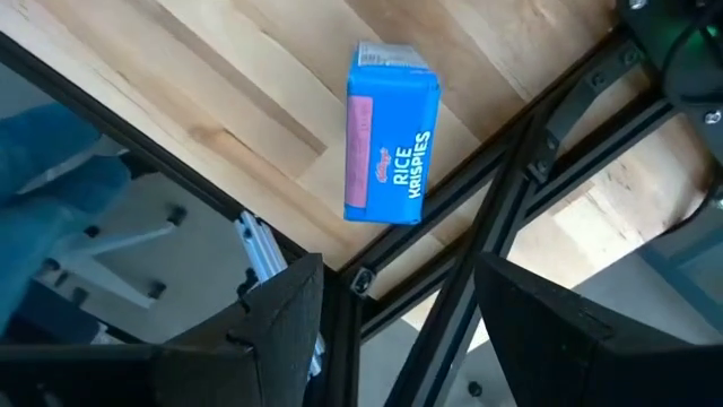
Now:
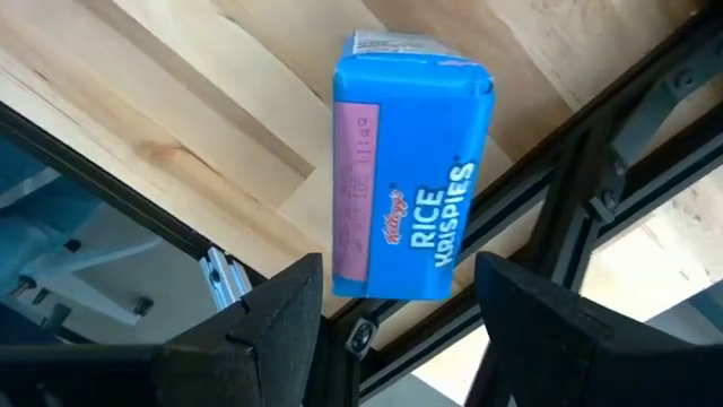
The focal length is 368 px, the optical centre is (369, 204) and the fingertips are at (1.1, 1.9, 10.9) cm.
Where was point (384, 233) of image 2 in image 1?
[376, 175]
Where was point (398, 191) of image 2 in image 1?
[385, 148]
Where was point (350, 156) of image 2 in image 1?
[357, 127]
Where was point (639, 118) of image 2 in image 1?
[566, 106]
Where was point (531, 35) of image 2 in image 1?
[491, 46]
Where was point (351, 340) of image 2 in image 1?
[355, 285]
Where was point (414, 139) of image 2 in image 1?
[394, 117]
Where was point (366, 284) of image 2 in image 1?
[366, 209]
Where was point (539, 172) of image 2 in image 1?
[496, 151]
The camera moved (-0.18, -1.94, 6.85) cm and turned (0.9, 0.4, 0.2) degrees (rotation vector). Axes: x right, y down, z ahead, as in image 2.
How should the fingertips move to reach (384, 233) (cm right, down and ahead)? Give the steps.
Same point in image 1: (376, 175)
Lens distortion: small
Corrected for the turn = (376, 175) rotated by (-0.9, -0.4, -0.2) degrees = (373, 181)
Disparity in y = 181 − 233 = -52 px
Pixels from centre = 181 − 204 = -23 px
Depth = (focal length × move down − pixels from centre × move ahead) / disparity = (368 × (-1.94) − (-23) × 6.85) / (-52) = (-713.92 − (-157.55)) / (-52) = -556.37 / (-52) = 10.7 cm
Right of the camera = (x − centre x) × depth / focal length = (384 − 369) × 10.7 / 368 = 0.4 cm
Down from the camera = (y − centre y) × depth / focal length = (233 − 204) × 10.7 / 368 = 0.8 cm
From the fingertips = (right, down, depth) − fingertips = (0.4, 0.8, 10.7) − (1.1, 1.9, 10.9) = (-0.7, -1.1, -0.2) cm
Between the fingers? yes
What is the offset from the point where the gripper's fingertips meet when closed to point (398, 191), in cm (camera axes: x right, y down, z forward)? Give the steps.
Same point in image 1: (385, 148)
Lens distortion: small
Corrected for the turn = (385, 148) rotated by (-0.9, -0.4, -0.2) degrees = (382, 154)
Disparity in y = 154 − 191 = -37 px
Pixels from centre = 154 − 204 = -50 px
Depth = (focal length × move down − pixels from centre × move ahead) / disparity = (368 × (-1.94) − (-50) × 6.85) / (-37) = (-713.92 − (-342.5)) / (-37) = -371.42 / (-37) = 10.0 cm
Right of the camera = (x − centre x) × depth / focal length = (398 − 369) × 10.0 / 368 = 0.8 cm
Down from the camera = (y − centre y) × depth / focal length = (191 − 204) × 10.0 / 368 = -0.4 cm
From the fingertips = (right, down, depth) − fingertips = (0.8, -0.4, 10.0) − (1.1, 1.9, 10.9) = (-0.3, -2.3, -0.9) cm
Between the fingers? no
